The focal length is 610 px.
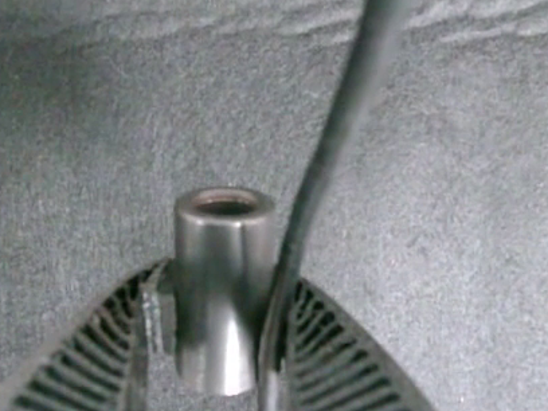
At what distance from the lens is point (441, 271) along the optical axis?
22.9 centimetres

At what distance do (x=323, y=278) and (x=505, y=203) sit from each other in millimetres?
71

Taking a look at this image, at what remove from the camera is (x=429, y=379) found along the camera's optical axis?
236 millimetres

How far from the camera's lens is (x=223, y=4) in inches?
8.28

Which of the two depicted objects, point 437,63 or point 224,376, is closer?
point 224,376

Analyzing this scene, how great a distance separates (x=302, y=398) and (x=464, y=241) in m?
0.145

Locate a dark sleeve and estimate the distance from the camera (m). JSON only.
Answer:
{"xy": [218, 276], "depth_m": 0.118}

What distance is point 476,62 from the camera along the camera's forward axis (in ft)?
0.712

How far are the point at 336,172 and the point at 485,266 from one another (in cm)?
6.4

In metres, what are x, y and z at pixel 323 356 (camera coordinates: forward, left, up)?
(0.107, -0.008, -0.026)

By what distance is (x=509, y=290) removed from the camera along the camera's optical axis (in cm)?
23.1

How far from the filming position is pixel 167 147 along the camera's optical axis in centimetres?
21.7

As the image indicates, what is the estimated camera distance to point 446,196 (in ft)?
0.736

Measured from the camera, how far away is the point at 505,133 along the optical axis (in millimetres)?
222

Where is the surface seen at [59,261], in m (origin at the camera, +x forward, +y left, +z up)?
(0.222, 0.079, -0.021)

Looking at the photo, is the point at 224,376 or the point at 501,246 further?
the point at 501,246

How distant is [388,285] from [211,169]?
78mm
